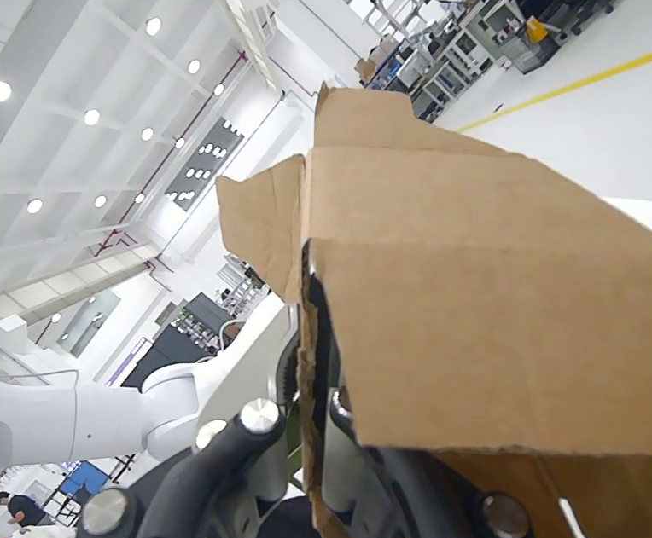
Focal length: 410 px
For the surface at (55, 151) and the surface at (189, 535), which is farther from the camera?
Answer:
The surface at (55, 151)
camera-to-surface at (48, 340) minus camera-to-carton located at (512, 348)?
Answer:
5.700 meters
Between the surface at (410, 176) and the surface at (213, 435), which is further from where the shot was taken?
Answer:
The surface at (410, 176)
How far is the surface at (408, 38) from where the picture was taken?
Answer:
4.851 meters
